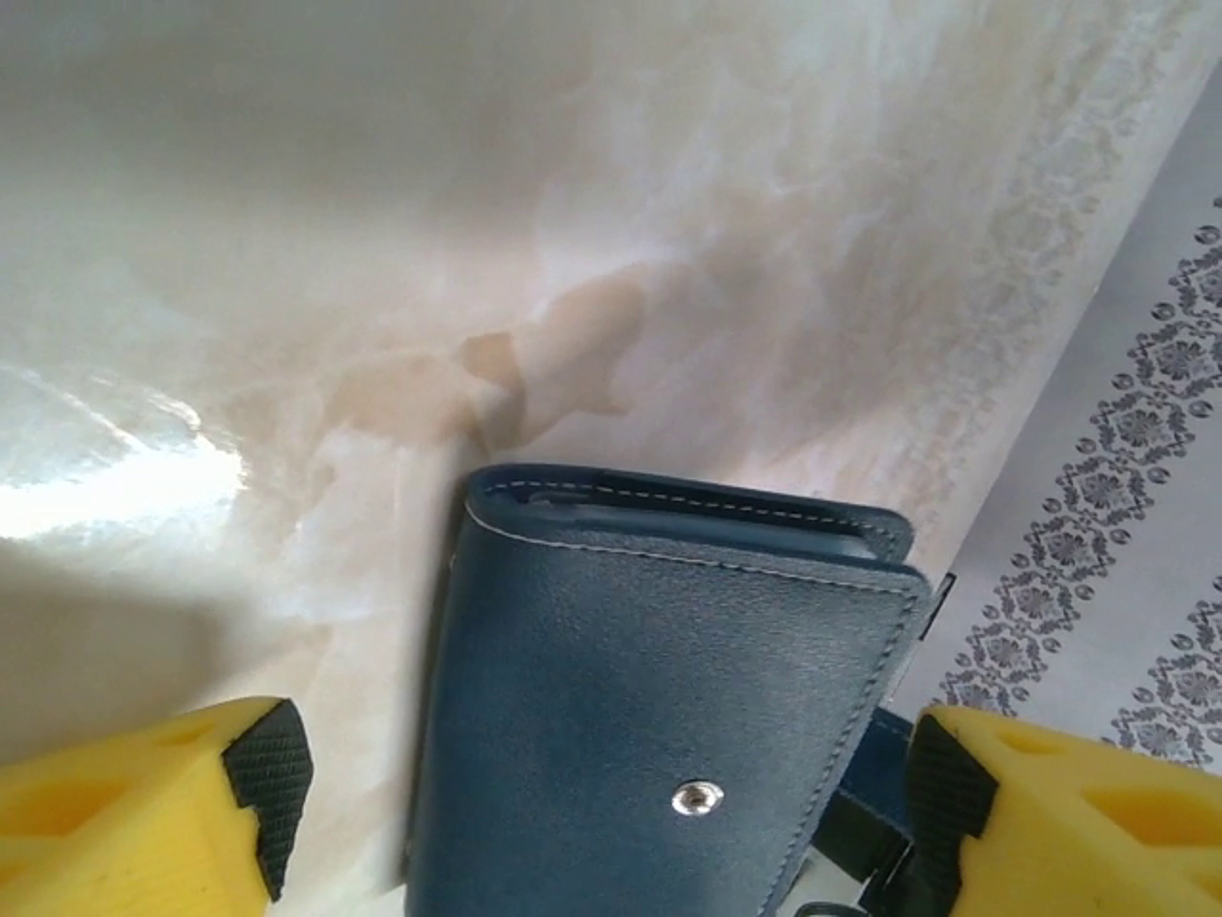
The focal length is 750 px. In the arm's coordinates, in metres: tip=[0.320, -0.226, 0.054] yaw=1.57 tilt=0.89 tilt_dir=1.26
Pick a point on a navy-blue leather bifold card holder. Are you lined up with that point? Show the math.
Navy-blue leather bifold card holder: pixel (669, 654)
Going straight down, the gripper lands at: (403, 579)
Error right in the image ≈ 0.024 m
Error up in the image ≈ -0.013 m
Image right, in the arm's axes = (cos(yaw), sin(yaw)) = (cos(1.57), sin(1.57)) = (0.001, 1.000)
Image up, in the arm's axes = (-sin(yaw), cos(yaw)) = (-1.000, 0.001)
Move = error right * image right + error up * image up = 0.024 * (0.001, 1.000) + (-0.013) * (-1.000, 0.001) = (0.013, 0.024) m
Target = tip + move = (0.320, -0.226) + (0.013, 0.024) = (0.333, -0.202) m
Distance to move = sqrt(0.013^2 + 0.024^2) = 0.027 m
Lined up (within 0.02 m)? 0.027 >= 0.02, so no
